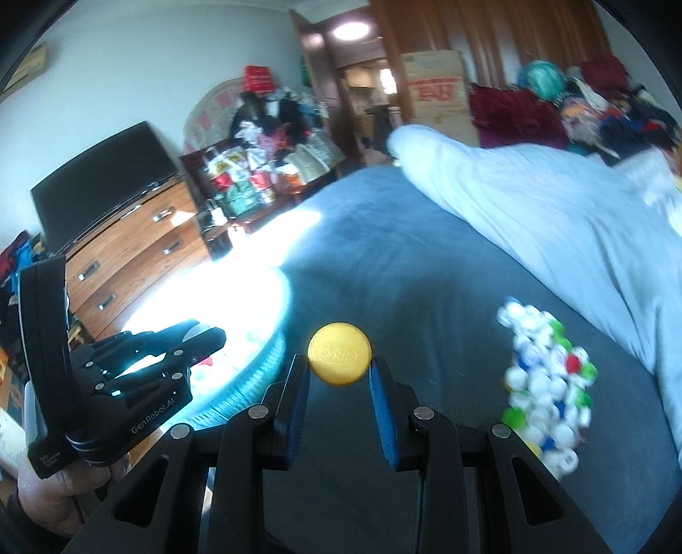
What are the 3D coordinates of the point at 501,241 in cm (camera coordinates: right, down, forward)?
(38.7, -11.9, 53.1)

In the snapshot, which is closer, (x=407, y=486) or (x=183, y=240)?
(x=407, y=486)

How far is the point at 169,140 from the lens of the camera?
1280 mm

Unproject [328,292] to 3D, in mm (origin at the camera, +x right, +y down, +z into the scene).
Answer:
(-17, 2, 533)

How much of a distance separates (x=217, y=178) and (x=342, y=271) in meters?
1.308

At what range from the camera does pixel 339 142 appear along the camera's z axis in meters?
2.224

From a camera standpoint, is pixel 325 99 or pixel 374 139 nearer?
pixel 325 99

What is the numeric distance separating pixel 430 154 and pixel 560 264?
0.676 m

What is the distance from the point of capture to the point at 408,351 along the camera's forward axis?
382 mm

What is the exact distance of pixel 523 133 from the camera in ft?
3.446

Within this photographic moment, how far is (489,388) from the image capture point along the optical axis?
0.299 m

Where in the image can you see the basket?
(260, 367)

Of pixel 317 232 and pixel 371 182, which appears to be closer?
pixel 317 232

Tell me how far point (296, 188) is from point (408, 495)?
5.809 feet

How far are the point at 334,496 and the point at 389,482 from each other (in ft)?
0.208

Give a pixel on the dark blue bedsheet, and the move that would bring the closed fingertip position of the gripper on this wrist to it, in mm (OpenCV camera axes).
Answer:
[426,277], offset (180, -66, 385)

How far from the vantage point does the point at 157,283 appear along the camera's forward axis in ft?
3.519

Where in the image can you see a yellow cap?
(339, 360)

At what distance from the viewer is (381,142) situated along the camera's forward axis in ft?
11.218

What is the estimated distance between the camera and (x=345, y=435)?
293 mm
